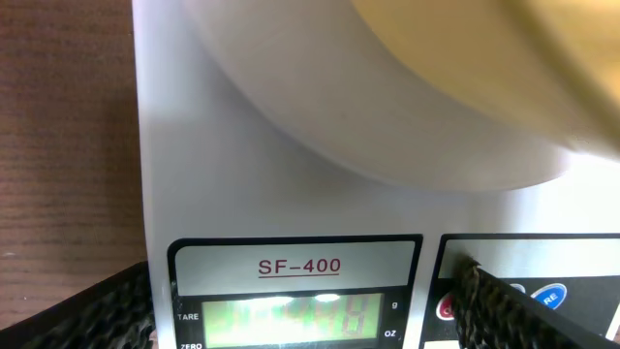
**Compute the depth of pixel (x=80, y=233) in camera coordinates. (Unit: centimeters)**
It's 9.6cm away.

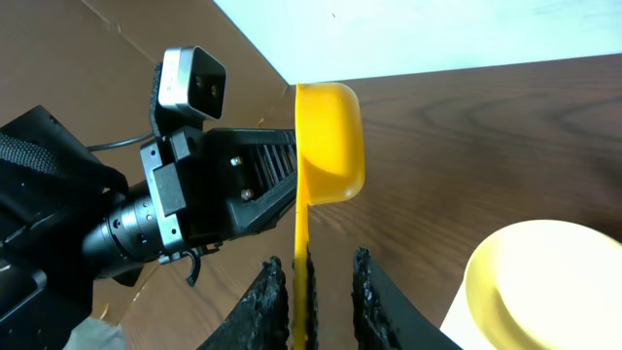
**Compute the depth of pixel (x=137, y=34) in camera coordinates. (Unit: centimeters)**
It's 71.7cm away.

